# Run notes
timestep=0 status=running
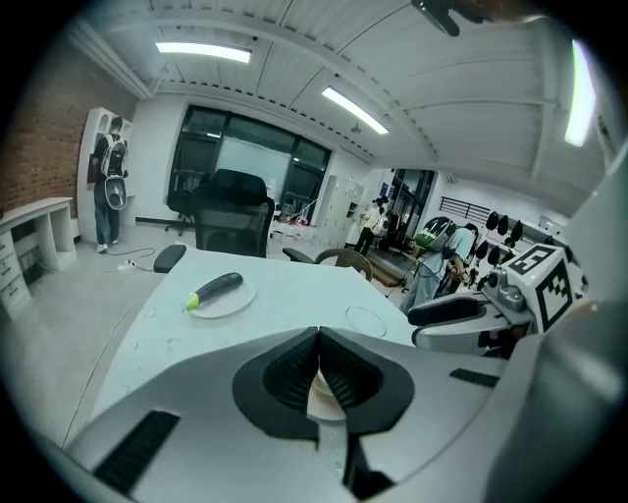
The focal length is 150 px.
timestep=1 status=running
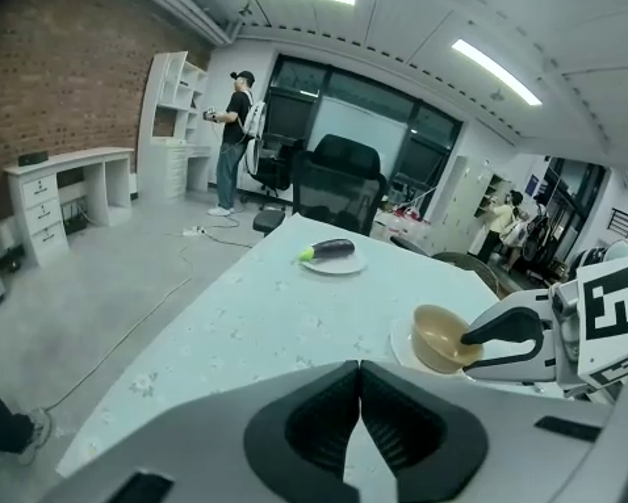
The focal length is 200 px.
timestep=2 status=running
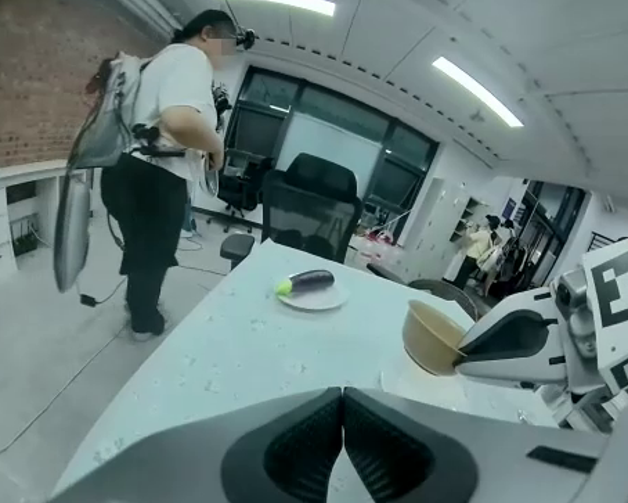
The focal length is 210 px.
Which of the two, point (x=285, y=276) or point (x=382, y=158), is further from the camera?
point (x=382, y=158)
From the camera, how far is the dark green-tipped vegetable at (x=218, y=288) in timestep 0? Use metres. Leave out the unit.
0.29
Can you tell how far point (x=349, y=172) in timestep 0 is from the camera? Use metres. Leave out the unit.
3.68
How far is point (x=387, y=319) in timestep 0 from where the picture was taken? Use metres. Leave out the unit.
0.42
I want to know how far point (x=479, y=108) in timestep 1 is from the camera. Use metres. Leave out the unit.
2.31
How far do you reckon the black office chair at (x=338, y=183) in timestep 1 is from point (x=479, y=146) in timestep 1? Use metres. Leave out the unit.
3.66
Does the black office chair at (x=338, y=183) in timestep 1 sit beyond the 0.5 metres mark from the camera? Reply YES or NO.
YES.
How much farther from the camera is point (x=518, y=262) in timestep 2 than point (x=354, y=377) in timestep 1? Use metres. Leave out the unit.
3.13
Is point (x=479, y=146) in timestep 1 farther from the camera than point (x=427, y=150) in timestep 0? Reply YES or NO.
YES.
